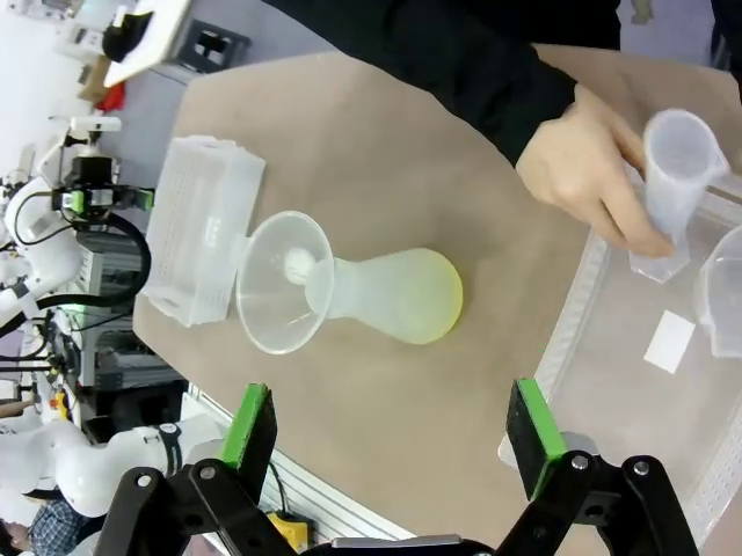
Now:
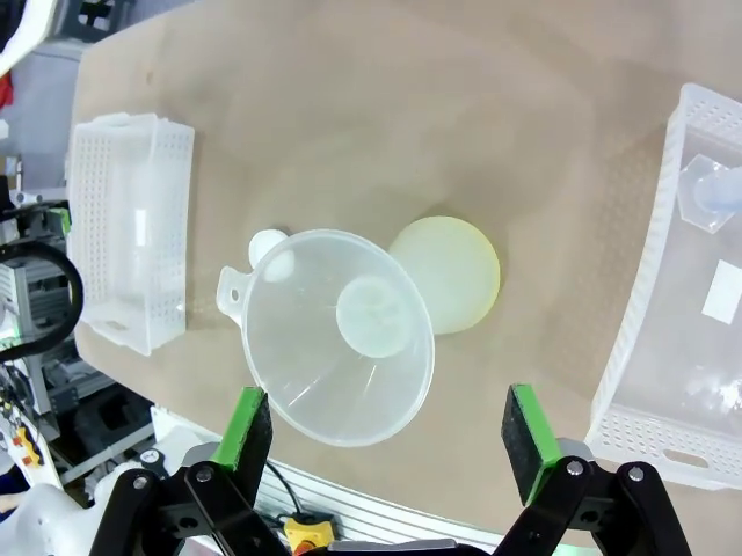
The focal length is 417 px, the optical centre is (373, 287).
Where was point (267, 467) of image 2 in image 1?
[269, 464]
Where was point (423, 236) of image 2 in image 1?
[409, 263]
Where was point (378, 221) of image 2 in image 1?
[381, 250]
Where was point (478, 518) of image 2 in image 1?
[420, 525]
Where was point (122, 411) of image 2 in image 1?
[161, 413]
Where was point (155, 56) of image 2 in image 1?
[245, 97]
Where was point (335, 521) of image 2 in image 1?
[313, 526]
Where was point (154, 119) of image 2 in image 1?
[234, 146]
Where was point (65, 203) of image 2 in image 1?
[152, 189]
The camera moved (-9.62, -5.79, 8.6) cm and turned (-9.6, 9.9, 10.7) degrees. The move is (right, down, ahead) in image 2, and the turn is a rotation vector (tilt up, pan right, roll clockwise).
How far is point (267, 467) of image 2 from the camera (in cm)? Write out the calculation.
Match in image 1: (269, 464)
Lens distortion: too large to triangulate
Depth by eye ≈ 71.8 cm
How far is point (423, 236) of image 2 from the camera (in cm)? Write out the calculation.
Match in image 1: (409, 263)
Lens distortion: small
Without the rotation = (409, 263) rotated by (9.6, -9.9, -10.7) degrees = (325, 192)
Disparity in x = 325 - 423 = -98 px
Pixels from centre = 325 - 373 = -48 px
Depth = (focal length · move right - pixels from centre · move ahead) / disparity = (417 · (-9.62) - (-48) · 8.6) / (-98) = (-4011.54 - (-412.8)) / (-98) = -3598.74 / (-98) = 36.7 cm
